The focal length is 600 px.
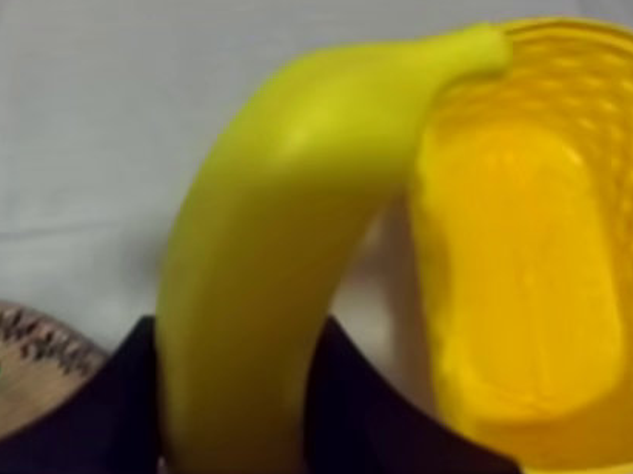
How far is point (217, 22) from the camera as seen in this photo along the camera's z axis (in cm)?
38.1

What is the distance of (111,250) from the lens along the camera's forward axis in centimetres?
34.3

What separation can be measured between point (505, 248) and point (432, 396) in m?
0.099

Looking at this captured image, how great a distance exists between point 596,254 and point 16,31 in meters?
0.428

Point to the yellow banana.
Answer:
[294, 214]

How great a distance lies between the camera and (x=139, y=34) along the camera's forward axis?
37.7cm

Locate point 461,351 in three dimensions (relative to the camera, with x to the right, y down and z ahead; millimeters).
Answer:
(85, 67, 338)

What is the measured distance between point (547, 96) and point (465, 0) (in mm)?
105

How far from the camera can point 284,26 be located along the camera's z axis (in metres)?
0.383

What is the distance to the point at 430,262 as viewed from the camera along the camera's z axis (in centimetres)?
24.9

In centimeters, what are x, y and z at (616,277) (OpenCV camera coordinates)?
(19.3, 2.6, 34.9)

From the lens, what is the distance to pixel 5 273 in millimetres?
336

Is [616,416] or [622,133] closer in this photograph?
[616,416]

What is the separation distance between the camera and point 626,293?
1.128 feet

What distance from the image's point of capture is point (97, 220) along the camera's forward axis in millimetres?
346

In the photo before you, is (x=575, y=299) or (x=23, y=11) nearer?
(x=575, y=299)

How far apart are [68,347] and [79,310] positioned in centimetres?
2.6
